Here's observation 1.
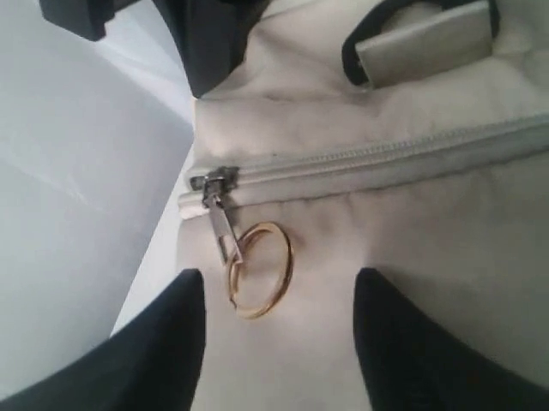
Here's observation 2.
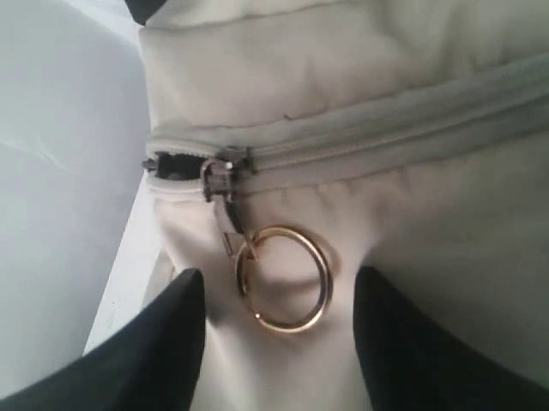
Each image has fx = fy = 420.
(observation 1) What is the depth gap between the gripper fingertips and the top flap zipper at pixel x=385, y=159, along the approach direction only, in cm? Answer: I'd say 1.6 centimeters.
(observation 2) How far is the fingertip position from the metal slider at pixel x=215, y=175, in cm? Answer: About 3.9 centimeters from the metal slider at pixel x=215, y=175.
